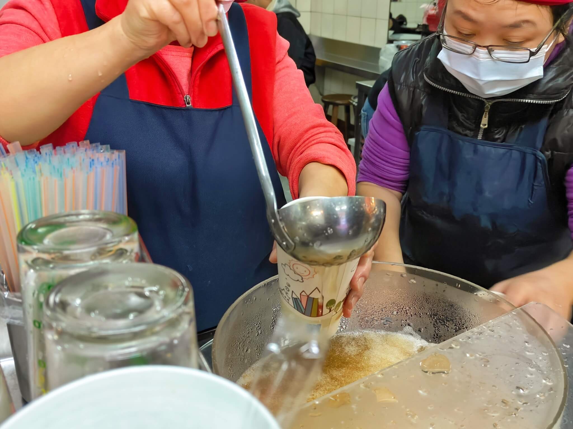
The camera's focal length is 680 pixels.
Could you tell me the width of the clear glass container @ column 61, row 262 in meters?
0.08 m
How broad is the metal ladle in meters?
0.11 m
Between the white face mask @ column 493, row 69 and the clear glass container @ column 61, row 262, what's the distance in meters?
0.75 m
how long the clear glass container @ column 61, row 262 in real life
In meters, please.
0.14 m
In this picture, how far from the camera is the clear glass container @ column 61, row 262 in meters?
0.46 m
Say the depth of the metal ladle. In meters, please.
0.66 m
